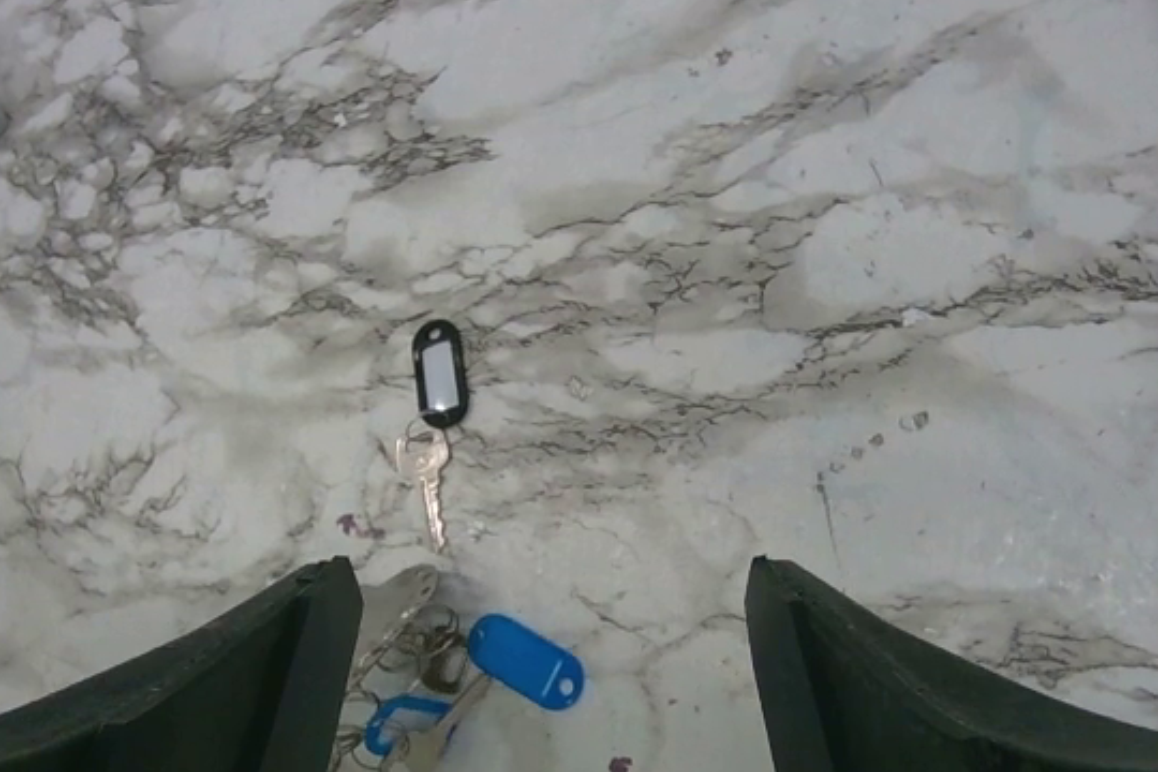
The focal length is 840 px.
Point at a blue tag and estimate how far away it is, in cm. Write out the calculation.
Position in the image: (509, 650)
Endpoints: (473, 630), (580, 694)
Size in pixels = √((580 − 473)² + (694 − 630)²) = 125 px
True size ≈ 4.6 cm
Distance from the camera = focal length × true size / size in pixels = 840 × 4.6 / 125 = 30.9 cm
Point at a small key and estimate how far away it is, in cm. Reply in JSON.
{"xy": [417, 751], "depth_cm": 31.5}
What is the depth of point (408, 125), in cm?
38.5
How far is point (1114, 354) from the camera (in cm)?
26.4
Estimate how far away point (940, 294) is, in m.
0.286
